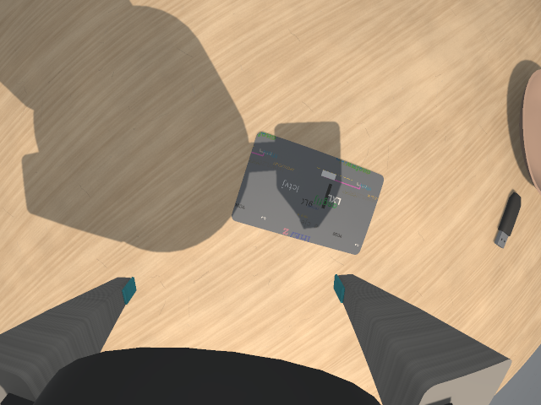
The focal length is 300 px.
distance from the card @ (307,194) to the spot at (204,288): 8.5 cm
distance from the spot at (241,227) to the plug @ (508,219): 22.2 cm
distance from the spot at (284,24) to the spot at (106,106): 11.8 cm
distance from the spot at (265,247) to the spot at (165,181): 7.1 cm
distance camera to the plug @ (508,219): 20.4 cm
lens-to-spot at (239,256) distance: 17.9 cm
